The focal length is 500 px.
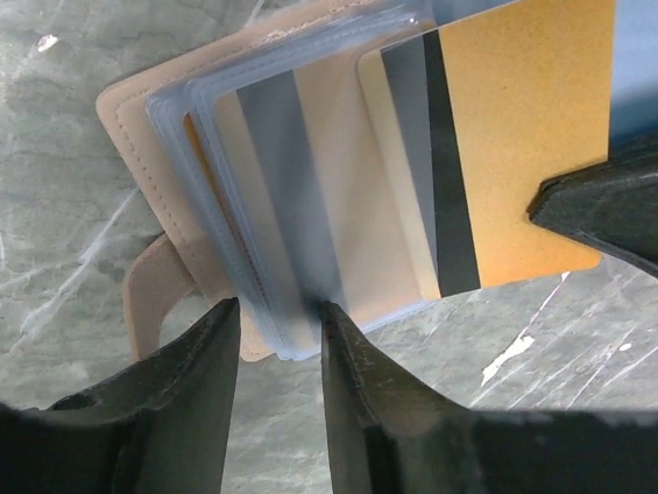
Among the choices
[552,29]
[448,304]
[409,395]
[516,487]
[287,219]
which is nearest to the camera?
[516,487]

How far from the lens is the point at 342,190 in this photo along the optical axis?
0.134m

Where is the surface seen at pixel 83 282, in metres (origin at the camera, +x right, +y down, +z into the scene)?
(-0.070, 0.010, 0.138)

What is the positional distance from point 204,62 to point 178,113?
13mm

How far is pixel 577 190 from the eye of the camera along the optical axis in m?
0.130

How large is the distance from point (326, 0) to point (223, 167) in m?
0.047

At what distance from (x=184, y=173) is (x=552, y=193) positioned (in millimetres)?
95

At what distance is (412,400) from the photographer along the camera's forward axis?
0.255 ft

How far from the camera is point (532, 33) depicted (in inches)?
4.46

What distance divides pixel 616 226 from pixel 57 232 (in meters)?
0.146

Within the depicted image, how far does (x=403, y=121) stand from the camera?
126mm

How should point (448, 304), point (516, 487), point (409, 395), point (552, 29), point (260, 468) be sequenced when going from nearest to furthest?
point (516, 487) < point (409, 395) < point (552, 29) < point (448, 304) < point (260, 468)

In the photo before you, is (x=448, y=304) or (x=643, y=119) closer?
(x=643, y=119)

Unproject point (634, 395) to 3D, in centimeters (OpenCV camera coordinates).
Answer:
(18.8, 9.2, 31.7)

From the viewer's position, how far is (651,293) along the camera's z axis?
25.1 cm

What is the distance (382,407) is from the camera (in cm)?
7.4

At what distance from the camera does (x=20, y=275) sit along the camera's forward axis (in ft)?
0.427

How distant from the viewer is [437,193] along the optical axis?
139 millimetres

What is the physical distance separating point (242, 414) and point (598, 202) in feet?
0.474

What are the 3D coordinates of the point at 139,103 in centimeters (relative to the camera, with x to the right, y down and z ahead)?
(-4.5, -3.4, 11.5)

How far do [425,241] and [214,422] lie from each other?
80mm

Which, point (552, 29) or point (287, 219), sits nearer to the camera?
point (552, 29)

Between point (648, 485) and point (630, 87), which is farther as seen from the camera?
point (630, 87)
